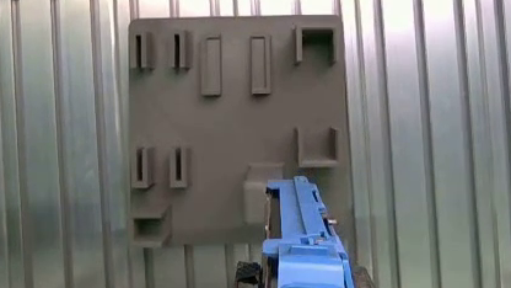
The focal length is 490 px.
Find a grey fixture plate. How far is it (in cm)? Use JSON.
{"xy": [238, 99], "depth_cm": 46.2}
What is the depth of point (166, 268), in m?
0.47
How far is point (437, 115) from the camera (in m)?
0.47
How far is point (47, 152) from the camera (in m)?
0.47
